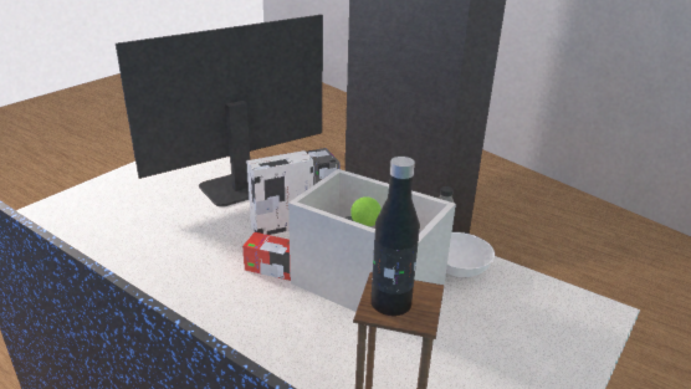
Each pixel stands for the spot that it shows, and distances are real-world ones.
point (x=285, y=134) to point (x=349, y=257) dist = 0.67 m
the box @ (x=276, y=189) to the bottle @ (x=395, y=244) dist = 0.74 m
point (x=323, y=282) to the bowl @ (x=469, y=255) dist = 0.40 m
